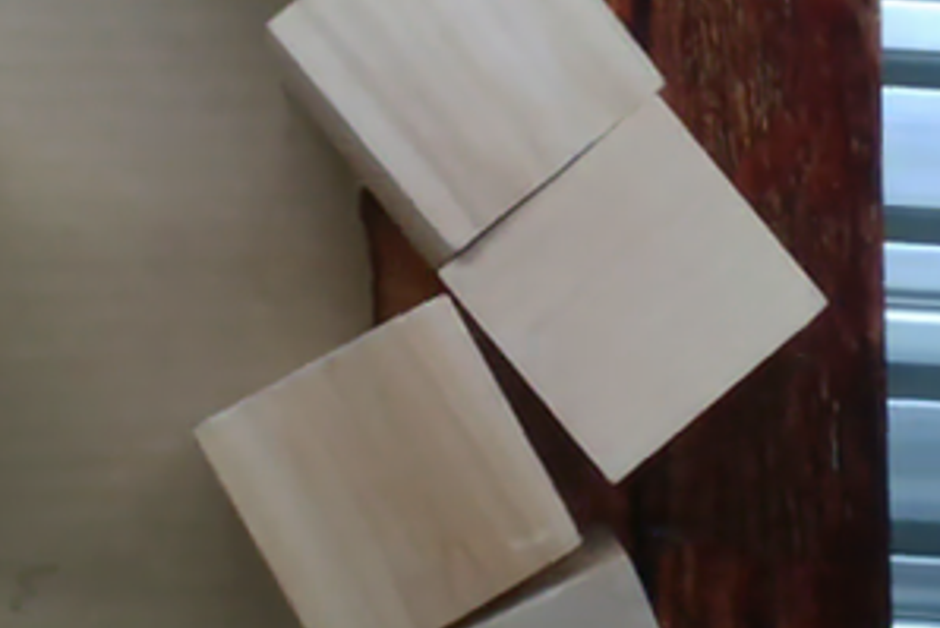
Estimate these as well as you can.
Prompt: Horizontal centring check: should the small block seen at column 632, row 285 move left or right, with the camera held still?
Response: left

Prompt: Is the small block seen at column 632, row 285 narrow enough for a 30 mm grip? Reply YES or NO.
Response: NO

